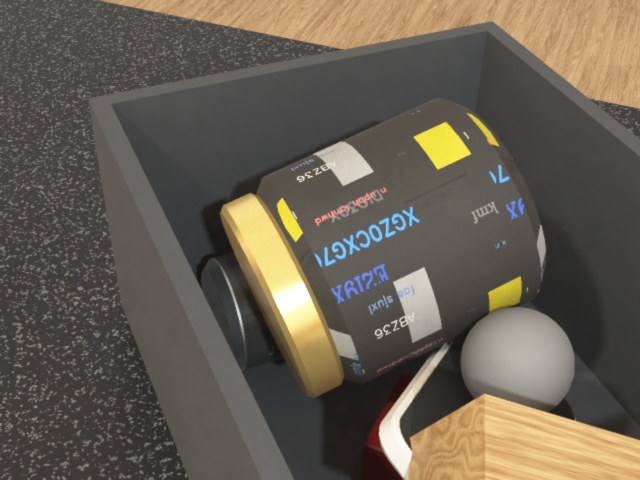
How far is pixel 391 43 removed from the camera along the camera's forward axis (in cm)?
43.4

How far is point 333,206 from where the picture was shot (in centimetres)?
31.2

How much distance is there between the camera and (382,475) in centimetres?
35.5

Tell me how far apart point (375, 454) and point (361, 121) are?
17.1cm

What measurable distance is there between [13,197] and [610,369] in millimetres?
341

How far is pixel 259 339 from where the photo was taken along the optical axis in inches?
15.77

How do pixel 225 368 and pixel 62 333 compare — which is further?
pixel 62 333

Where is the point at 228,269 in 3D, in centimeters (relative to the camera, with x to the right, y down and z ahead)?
(-4.0, 1.3, 40.4)

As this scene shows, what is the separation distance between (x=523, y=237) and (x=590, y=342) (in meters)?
0.133

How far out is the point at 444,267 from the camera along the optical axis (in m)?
0.312

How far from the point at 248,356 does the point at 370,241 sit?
0.119 metres

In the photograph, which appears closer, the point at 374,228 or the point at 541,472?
the point at 541,472

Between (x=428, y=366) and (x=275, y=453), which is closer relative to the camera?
(x=275, y=453)

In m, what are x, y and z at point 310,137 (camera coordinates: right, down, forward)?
(-0.005, -0.049, 0.442)

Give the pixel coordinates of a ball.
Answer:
(518, 358)

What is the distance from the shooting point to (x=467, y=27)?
1.471ft

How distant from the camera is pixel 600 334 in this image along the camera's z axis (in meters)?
0.420

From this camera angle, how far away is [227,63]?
660 mm
